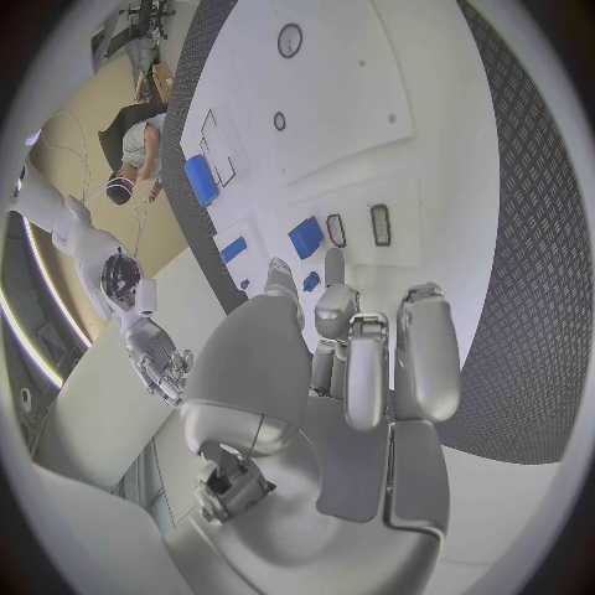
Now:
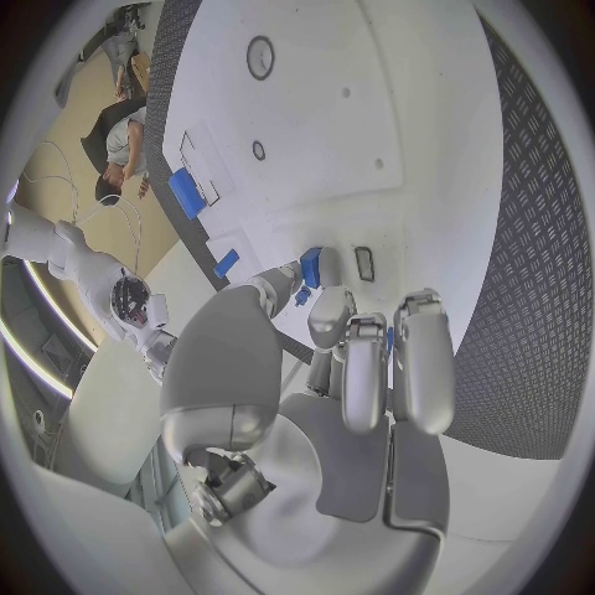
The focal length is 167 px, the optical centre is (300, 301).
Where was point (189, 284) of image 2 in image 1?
[191, 293]
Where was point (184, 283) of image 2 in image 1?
[186, 291]
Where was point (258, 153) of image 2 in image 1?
[279, 124]
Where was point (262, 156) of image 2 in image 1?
[282, 127]
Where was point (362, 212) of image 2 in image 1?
[377, 172]
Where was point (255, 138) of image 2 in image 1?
[278, 110]
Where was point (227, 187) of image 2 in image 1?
[243, 167]
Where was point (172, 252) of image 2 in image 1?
[178, 259]
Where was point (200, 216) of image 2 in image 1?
[210, 209]
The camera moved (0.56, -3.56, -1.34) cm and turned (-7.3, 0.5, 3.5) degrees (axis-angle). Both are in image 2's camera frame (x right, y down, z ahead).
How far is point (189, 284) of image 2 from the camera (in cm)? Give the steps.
Match in image 1: (191, 293)
Lens distortion: too large to triangulate
Depth: about 124.3 cm
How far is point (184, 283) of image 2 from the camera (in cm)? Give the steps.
Match in image 1: (186, 291)
Lens distortion: too large to triangulate
Depth: about 120.8 cm
